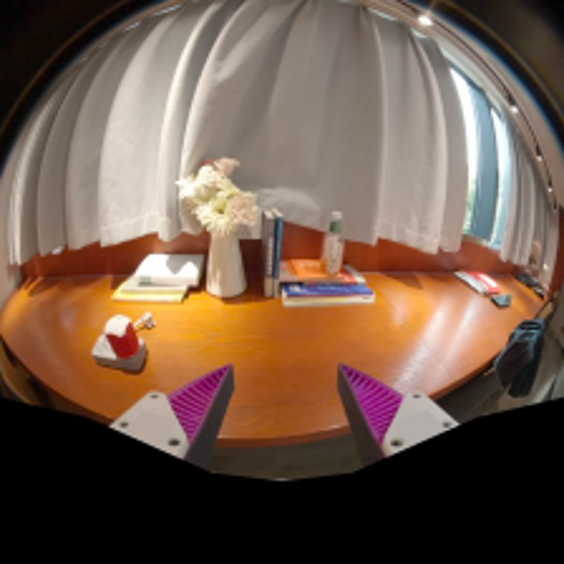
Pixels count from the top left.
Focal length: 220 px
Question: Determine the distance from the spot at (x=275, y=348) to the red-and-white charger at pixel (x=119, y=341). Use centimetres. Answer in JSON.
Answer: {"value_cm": 33.4}

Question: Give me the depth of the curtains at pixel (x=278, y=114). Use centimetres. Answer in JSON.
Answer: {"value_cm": 55.4}

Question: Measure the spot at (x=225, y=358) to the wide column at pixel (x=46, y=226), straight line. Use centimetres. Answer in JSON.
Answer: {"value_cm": null}

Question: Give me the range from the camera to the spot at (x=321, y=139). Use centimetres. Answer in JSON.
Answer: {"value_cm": 63.6}

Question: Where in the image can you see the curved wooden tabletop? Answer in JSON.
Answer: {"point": [278, 353]}

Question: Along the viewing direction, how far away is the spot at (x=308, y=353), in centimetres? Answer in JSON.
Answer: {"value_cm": 46.2}

